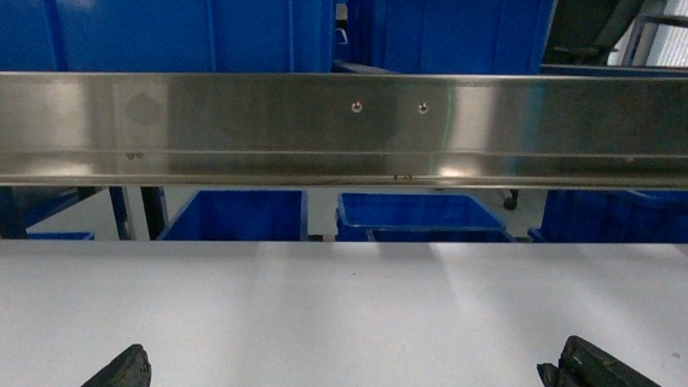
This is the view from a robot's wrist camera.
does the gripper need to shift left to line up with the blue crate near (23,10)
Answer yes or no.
yes

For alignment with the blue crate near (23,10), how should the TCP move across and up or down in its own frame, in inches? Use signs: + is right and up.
[-9.4, 1.5]

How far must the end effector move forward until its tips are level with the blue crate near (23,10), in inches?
14.3

